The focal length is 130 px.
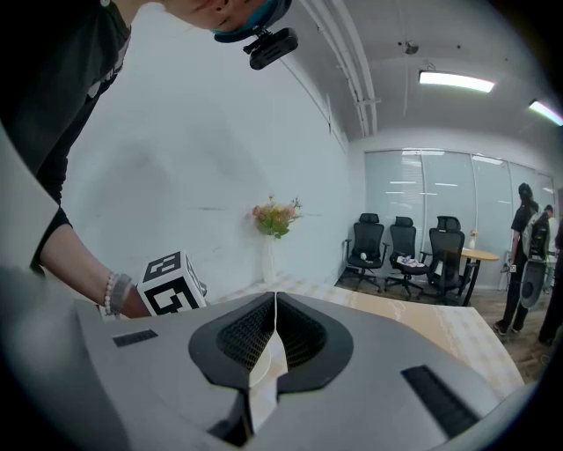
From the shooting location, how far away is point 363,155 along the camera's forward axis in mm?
2133

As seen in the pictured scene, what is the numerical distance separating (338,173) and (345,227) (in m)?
0.90

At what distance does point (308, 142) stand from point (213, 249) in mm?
942

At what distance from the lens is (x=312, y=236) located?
1.01 metres

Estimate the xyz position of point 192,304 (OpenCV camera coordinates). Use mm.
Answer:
(-112, 99, 134)

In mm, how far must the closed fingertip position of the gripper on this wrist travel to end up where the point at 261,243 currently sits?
482

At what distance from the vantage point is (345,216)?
195.2 cm

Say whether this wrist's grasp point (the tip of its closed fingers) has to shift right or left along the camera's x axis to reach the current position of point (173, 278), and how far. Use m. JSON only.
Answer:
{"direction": "left", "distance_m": 0.118}

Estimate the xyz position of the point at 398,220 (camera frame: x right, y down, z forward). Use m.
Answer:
(1.952, -0.083, 1.783)

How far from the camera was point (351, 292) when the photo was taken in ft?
1.53

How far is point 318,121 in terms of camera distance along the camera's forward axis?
101.4 cm

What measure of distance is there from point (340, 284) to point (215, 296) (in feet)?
6.62

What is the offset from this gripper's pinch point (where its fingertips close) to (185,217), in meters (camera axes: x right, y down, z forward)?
(-0.266, -0.077, 0.222)

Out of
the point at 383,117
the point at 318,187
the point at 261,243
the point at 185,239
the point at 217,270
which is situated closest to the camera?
the point at 185,239

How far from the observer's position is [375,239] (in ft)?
6.34

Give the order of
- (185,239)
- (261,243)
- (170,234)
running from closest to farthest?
(170,234) → (185,239) → (261,243)

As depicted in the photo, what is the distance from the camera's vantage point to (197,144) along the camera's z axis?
32.7 cm

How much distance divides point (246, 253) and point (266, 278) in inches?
5.69

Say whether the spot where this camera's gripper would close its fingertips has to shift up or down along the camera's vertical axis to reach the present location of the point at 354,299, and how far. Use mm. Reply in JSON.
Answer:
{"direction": "down", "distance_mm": 222}

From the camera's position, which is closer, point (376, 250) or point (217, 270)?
point (217, 270)

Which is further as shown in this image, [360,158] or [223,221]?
[360,158]

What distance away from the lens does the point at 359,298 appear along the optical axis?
42.4cm

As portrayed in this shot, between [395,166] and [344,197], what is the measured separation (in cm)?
129.4

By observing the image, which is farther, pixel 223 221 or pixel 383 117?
pixel 383 117

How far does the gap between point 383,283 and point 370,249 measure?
0.61 m

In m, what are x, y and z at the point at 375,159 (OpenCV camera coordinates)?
(1.769, -1.241, 2.052)

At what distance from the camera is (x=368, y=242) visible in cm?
199.3
